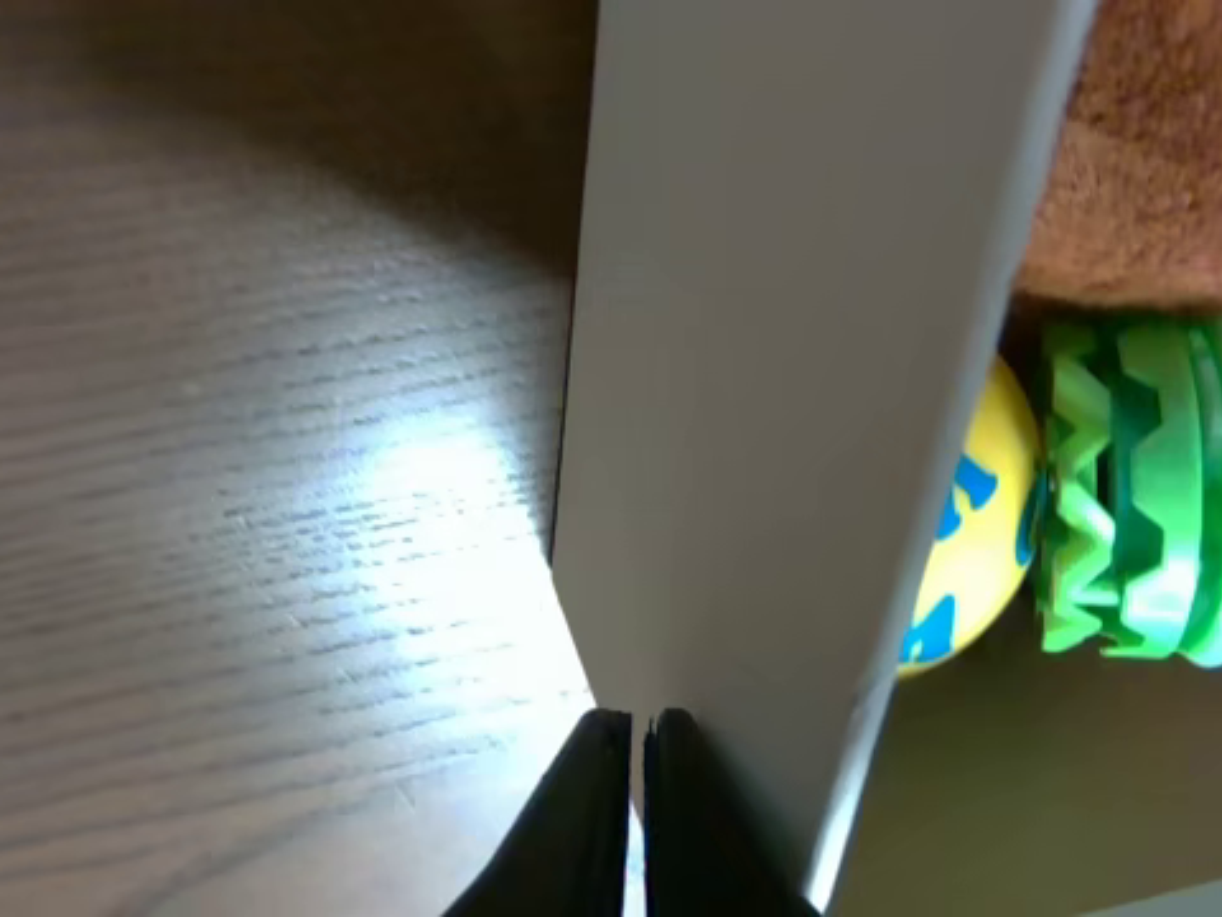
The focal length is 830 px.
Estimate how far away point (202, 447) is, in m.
0.14
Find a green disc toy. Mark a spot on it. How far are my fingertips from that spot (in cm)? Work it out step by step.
Where the fingertips would meet: at (617, 752), depth ≈ 9.5 cm
Green disc toy: at (1187, 482), depth ≈ 12.6 cm
Ahead = object depth − fingertip depth = 12.6 − 9.5 = 3.1 cm
Right of the fingertips ≈ 8.7 cm
Down from the fingertips ≈ -3.0 cm
Distance = √(ahead² + right² + down²) = √(3.1² + 8.7² + (-3.0)²) = 9.7 cm
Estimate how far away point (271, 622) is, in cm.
16.1
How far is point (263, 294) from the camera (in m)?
0.14
